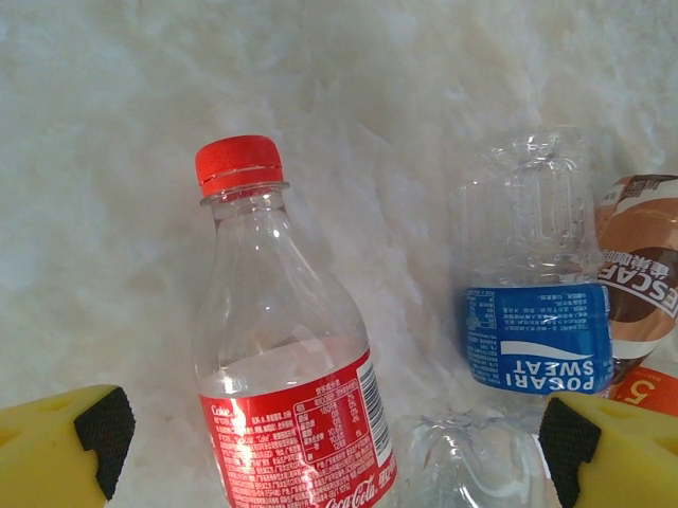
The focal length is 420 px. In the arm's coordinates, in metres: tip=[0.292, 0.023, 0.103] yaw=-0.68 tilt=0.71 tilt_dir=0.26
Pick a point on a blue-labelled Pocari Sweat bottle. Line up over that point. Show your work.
Blue-labelled Pocari Sweat bottle: at (535, 339)
Where the gripper would land: (277, 379)
Error right in the picture ≈ 0.114 m
Error up in the picture ≈ 0.009 m
Picture right, in the arm's axes = (cos(yaw), sin(yaw)) = (cos(-0.68), sin(-0.68)) = (0.778, -0.629)
Picture up, in the arm's axes = (-sin(yaw), cos(yaw)) = (0.629, 0.778)
Move = error right · picture right + error up · picture up = 0.114 · (0.778, -0.629) + 0.009 · (0.629, 0.778) = (0.094, -0.065) m
Target = tip + move = (0.292, 0.023) + (0.094, -0.065) = (0.386, -0.042) m
Distance to move = √(0.094² + (-0.065)²) = 0.114 m
Lined up already (within 0.02 m)? 0.114 ≥ 0.02, so no
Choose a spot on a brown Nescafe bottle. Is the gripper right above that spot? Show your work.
Brown Nescafe bottle: at (641, 270)
Where the gripper would land: (277, 379)
Error right in the picture ≈ 0.196 m
Error up in the picture ≈ 0.040 m
Picture right, in the arm's axes = (cos(yaw), sin(yaw)) = (cos(-0.68), sin(-0.68)) = (0.778, -0.629)
Picture up, in the arm's axes = (-sin(yaw), cos(yaw)) = (0.629, 0.778)
Move = error right · picture right + error up · picture up = 0.196 · (0.778, -0.629) + 0.040 · (0.629, 0.778) = (0.178, -0.092) m
Target = tip + move = (0.292, 0.023) + (0.178, -0.092) = (0.470, -0.069) m
Distance to move = √(0.178² + (-0.092)²) = 0.200 m
Lined up (within 0.02 m)? 0.200 ≥ 0.02, so no
